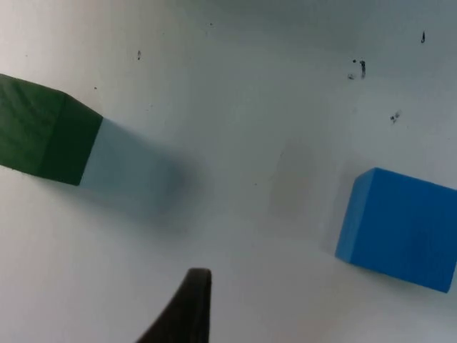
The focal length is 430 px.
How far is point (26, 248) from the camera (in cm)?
28.9
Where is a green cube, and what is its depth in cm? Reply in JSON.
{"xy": [42, 136], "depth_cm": 24.3}
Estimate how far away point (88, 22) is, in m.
0.306
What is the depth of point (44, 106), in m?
0.244
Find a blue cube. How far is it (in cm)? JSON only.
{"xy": [400, 227], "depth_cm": 21.9}
